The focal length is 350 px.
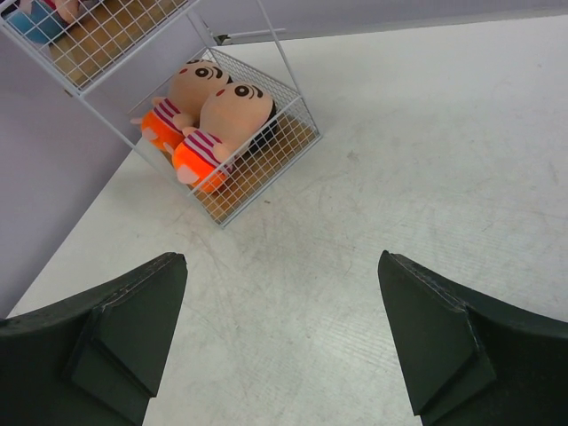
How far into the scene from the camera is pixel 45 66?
11.09 inches

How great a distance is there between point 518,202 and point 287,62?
28.9 centimetres

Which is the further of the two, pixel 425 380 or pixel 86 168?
pixel 86 168

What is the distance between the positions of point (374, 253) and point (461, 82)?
10.27 inches

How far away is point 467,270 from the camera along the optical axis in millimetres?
328

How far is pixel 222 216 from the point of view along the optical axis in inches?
19.27

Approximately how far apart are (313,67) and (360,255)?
37.0 centimetres

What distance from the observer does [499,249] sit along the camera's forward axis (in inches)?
12.81

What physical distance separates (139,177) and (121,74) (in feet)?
0.729

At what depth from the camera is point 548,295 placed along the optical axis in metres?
0.291

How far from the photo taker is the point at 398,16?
576 millimetres

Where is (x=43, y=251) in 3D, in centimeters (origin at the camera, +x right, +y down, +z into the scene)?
(-44.6, 7.4, 64.7)

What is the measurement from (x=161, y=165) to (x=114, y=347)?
59.5 cm

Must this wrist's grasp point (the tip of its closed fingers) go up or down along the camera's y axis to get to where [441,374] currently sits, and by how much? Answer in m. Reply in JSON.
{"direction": "down", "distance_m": 0.024}

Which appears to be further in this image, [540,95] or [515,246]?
[540,95]

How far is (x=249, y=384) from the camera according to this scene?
0.359m

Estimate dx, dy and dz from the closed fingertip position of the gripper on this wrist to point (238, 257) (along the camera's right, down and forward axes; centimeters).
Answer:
(-5.4, 4.1, 30.4)

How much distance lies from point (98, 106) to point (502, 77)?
2.220 feet

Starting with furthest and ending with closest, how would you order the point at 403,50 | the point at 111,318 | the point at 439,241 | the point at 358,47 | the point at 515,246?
the point at 358,47
the point at 403,50
the point at 439,241
the point at 515,246
the point at 111,318

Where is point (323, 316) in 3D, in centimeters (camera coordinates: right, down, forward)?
(4.3, 10.9, 36.4)

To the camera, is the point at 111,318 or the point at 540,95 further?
the point at 540,95

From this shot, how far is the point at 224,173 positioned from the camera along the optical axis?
18.90 inches

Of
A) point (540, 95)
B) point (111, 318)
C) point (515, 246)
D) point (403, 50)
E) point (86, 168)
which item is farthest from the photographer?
point (86, 168)

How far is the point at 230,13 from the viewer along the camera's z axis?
76.8 cm

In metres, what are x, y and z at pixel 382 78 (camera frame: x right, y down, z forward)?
(0.149, -0.197, 0.515)

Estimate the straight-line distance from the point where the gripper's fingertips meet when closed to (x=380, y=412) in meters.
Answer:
0.230

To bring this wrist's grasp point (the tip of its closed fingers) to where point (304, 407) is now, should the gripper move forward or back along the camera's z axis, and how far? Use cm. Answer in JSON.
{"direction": "forward", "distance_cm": 17.5}
